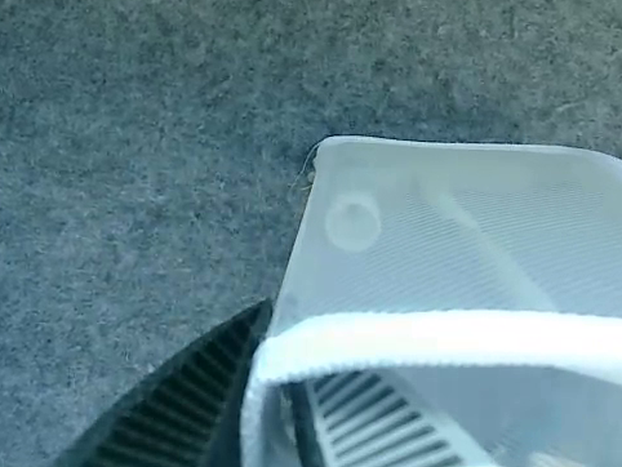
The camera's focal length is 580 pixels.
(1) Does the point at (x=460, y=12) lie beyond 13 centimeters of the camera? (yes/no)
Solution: yes
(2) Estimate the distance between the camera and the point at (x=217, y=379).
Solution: 10.6 centimeters
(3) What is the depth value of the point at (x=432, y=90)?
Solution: 27.7 centimeters
